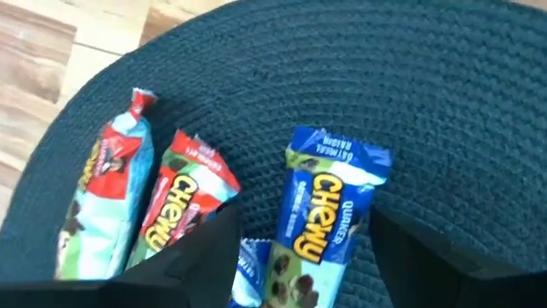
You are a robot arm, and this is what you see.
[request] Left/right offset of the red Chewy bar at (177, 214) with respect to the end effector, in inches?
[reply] 2.1 to the left
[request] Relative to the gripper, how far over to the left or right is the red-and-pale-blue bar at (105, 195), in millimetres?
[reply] 91 to the left
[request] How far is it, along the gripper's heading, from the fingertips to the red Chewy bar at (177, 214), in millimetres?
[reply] 18
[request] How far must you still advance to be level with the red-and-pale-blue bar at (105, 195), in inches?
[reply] 1.1
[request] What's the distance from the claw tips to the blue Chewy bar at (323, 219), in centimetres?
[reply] 0.8
